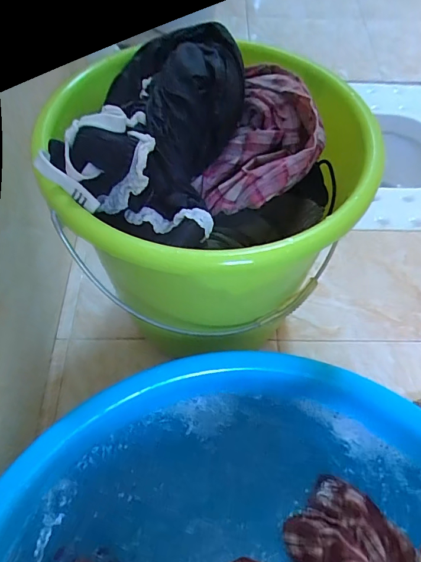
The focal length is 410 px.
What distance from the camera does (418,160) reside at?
0.933 meters

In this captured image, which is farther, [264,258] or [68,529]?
[68,529]

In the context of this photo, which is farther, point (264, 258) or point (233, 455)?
point (233, 455)

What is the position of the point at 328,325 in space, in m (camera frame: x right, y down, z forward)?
(0.175, 0.066, 0.609)

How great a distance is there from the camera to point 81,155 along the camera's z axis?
328mm

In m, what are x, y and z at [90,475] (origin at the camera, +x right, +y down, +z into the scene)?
(-0.109, 0.176, 0.374)

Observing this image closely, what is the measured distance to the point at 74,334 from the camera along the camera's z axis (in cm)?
60.0

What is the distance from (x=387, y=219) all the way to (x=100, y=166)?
1.862 ft

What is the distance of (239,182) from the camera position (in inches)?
14.22

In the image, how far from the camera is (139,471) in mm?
382

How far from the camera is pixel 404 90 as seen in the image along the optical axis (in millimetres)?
925

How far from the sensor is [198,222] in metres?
0.343

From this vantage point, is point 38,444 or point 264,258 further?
point 38,444

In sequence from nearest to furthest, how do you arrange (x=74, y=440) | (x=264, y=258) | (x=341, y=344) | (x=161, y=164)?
(x=264, y=258) → (x=161, y=164) → (x=74, y=440) → (x=341, y=344)

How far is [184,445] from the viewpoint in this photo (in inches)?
15.58

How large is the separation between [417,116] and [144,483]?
0.909 meters

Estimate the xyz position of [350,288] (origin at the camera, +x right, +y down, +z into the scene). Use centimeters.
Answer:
(22.0, 1.2, 64.5)

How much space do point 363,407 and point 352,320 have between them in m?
0.240

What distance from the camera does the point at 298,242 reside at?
1.021ft

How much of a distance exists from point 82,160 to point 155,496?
302 millimetres

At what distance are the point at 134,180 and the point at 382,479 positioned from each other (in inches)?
13.84

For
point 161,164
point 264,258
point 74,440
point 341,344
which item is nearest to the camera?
point 264,258

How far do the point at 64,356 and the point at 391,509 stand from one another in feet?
1.446
